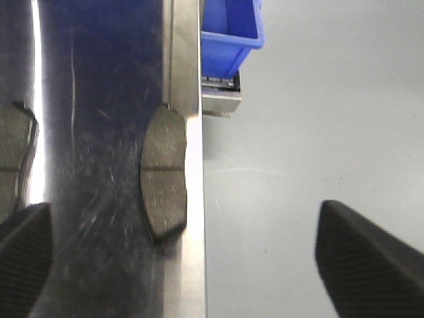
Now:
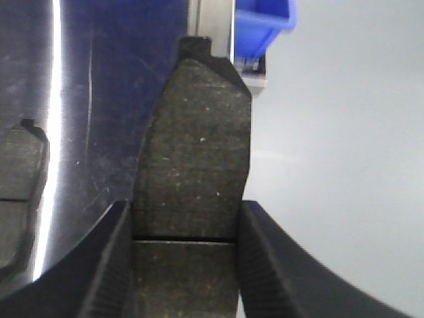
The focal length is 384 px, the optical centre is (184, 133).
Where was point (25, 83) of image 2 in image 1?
[13, 73]
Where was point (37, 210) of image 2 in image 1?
[27, 179]
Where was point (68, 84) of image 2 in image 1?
[51, 72]
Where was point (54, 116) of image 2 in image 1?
[41, 99]
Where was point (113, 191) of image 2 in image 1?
[97, 161]
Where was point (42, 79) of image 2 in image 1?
[29, 68]
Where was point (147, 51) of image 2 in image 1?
[124, 42]
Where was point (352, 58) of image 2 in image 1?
[320, 73]
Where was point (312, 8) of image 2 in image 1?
[280, 30]
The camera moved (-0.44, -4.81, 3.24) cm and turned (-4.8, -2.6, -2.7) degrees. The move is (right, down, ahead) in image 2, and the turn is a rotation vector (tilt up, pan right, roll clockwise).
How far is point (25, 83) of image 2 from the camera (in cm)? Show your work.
In image 1: (13, 73)
Lens distortion: small
With the camera's turn undone = (13, 73) rotated by (4.8, 2.6, 2.7) degrees = (34, 33)
Disparity in y = 33 - 83 = -50 px
Pixels from centre = 33 - 133 = -100 px
Depth = (focal length * move down - pixels from centre * move ahead) / disparity = (384 * (-4.81) - (-100) * 3.24) / (-50) = (-1847.04 - (-324)) / (-50) = -1523.04 / (-50) = 30.5 cm
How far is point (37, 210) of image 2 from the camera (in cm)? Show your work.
In image 1: (27, 179)
Lens distortion: small
With the camera's turn undone = (27, 179) rotated by (4.8, 2.6, 2.7) degrees = (47, 139)
Disparity in y = 139 - 210 = -71 px
Pixels from centre = 139 - 133 = 6 px
Depth = (focal length * move down - pixels from centre * move ahead) / disparity = (384 * (-4.81) - 6 * 3.24) / (-71) = (-1847.04 - 19.44) / (-71) = -1866.48 / (-71) = 26.3 cm
